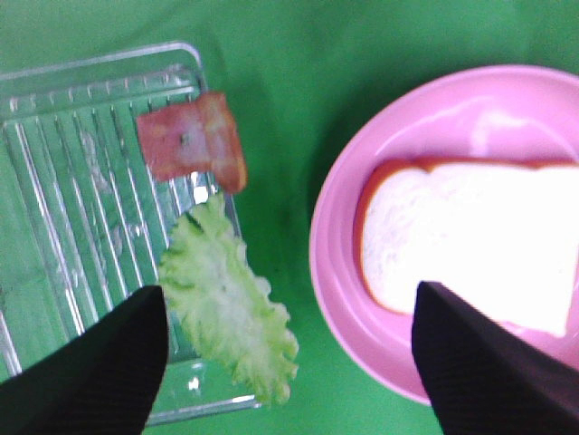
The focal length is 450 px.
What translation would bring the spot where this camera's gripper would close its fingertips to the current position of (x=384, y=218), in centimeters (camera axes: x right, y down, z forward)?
(5.5, -2.0, 13.4)

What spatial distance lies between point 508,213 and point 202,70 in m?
0.192

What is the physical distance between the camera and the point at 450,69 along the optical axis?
10.42 inches

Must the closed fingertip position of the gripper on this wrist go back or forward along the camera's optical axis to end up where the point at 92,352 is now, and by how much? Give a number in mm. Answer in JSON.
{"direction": "back", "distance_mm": 37}

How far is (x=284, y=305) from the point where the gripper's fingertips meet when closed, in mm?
172

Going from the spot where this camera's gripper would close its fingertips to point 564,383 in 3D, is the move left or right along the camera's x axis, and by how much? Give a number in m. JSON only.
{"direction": "right", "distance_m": 0.044}

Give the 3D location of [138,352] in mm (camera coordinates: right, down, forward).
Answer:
(-33, 34, 99)

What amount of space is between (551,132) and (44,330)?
0.330m

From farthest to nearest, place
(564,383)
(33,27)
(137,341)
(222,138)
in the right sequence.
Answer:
(33,27), (222,138), (137,341), (564,383)

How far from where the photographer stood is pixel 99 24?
25.3 cm

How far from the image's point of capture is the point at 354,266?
0.895ft

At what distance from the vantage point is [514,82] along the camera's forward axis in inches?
9.57

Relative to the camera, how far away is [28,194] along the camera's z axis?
10.54 inches

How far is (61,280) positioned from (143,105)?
0.120m

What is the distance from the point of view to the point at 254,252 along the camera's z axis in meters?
0.281

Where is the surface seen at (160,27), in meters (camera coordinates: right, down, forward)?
(-0.072, -0.096, 0.254)

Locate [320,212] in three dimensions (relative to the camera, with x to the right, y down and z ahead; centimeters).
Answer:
(1.8, 0.8, 24.5)

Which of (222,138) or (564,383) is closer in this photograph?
(564,383)

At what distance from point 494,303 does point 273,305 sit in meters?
0.146

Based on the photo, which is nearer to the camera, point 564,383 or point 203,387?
point 564,383

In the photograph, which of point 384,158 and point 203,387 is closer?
point 384,158

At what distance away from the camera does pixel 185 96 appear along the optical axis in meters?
0.261

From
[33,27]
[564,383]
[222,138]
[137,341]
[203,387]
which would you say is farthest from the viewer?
[203,387]

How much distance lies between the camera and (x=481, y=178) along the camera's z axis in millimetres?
249

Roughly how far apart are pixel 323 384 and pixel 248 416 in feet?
0.180

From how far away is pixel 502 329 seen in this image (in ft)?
0.304

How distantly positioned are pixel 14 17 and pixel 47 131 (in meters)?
0.064
